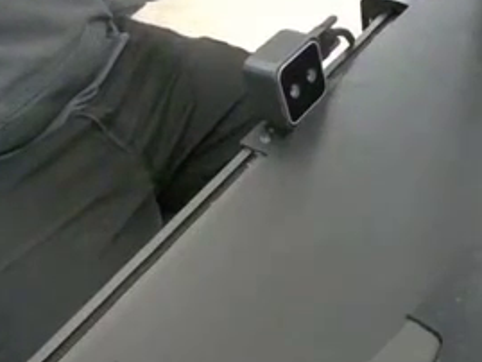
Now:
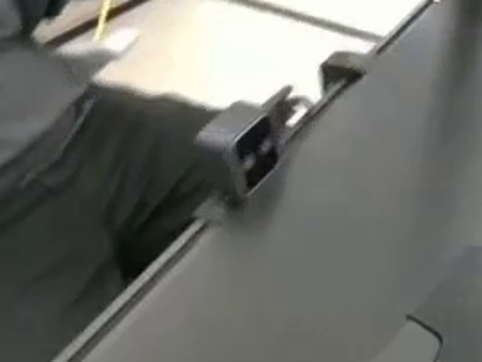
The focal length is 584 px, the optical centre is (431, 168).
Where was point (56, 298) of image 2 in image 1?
[106, 229]
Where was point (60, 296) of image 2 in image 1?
[109, 228]
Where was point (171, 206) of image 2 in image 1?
[211, 145]
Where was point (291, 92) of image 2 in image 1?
[335, 23]
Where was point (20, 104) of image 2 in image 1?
[65, 42]
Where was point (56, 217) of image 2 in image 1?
[102, 153]
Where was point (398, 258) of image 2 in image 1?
[442, 189]
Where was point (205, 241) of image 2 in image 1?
[248, 174]
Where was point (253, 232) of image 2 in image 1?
[298, 161]
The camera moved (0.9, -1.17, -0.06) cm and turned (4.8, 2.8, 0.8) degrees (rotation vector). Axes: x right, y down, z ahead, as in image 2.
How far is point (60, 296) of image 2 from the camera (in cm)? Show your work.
In image 1: (109, 228)
Lens distortion: too large to triangulate
Depth by eye ≈ 59.1 cm
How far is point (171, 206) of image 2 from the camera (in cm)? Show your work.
In image 1: (211, 145)
Lens distortion: small
With the camera's turn undone = (211, 145) rotated by (-4.8, -2.8, -0.8) degrees = (178, 197)
Disparity in y = 197 − 206 = -9 px, too small to triangulate
Depth by eye ≈ 74.9 cm
